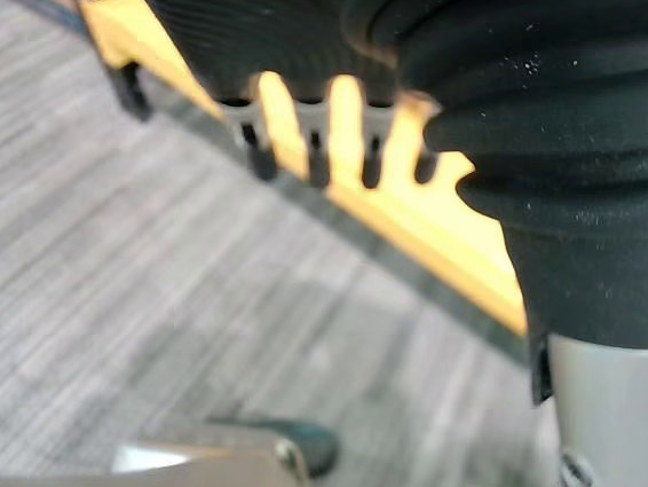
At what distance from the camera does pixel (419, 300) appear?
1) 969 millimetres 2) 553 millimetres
2) 553 millimetres
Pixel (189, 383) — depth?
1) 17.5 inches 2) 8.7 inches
1) 17.5 inches
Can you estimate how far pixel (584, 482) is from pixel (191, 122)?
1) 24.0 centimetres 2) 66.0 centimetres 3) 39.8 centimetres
2) 66.0 centimetres
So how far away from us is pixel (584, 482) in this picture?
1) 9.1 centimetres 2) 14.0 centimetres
1) 9.1 centimetres
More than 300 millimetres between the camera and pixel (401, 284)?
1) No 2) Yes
2) Yes
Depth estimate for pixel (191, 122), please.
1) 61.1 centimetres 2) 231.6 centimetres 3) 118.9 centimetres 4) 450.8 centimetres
1) 61.1 centimetres
